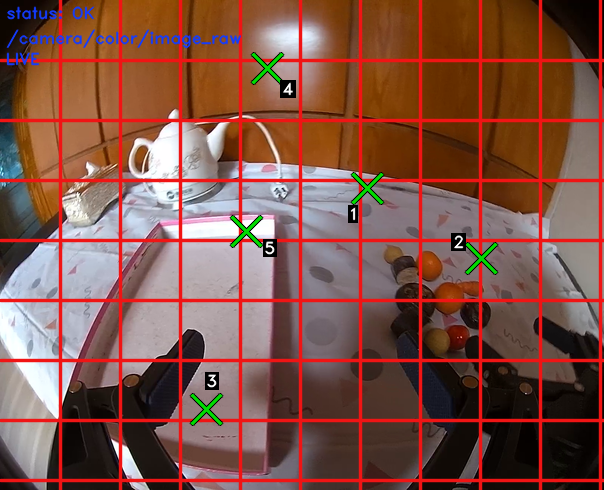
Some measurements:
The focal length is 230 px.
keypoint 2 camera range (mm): 322
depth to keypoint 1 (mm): 473
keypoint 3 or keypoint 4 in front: keypoint 3
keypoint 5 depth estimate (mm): 321
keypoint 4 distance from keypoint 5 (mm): 379
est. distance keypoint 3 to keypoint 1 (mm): 483
